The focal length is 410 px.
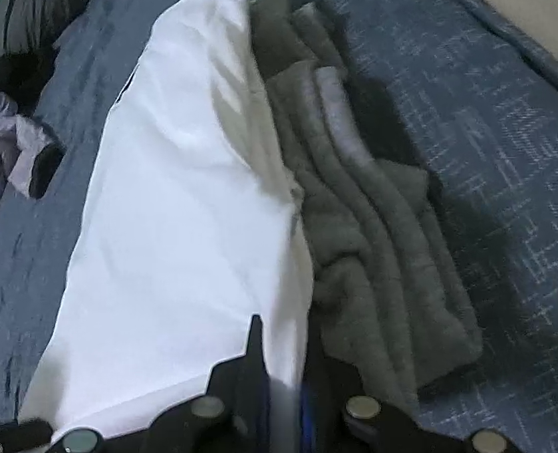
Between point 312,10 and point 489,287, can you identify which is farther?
point 312,10

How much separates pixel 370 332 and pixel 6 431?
0.799 feet

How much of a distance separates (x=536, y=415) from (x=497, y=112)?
0.14 meters

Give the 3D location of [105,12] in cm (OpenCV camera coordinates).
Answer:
(-36.3, -44.4, 71.7)

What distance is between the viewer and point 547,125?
152 millimetres

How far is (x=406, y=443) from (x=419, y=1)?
0.840ft

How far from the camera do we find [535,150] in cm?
15.5

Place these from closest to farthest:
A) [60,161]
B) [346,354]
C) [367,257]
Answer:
1. [346,354]
2. [367,257]
3. [60,161]

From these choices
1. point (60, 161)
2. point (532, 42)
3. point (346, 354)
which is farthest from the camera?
point (60, 161)

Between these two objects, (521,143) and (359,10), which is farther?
(359,10)

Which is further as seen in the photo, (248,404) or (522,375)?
(522,375)

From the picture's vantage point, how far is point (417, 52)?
216 millimetres

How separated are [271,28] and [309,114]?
0.310 feet

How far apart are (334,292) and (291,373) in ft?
0.18

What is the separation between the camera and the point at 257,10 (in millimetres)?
264

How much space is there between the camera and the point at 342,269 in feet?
0.49

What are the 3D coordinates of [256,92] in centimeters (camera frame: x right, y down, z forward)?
(-1.1, -6.3, 18.7)

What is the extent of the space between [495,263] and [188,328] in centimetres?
13.1

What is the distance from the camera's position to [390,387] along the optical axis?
0.380 feet

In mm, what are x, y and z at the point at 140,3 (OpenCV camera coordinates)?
(-241, -386, 608)

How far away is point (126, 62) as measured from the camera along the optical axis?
1.831 feet

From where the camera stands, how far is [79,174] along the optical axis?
0.53 metres

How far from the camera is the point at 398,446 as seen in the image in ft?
0.21
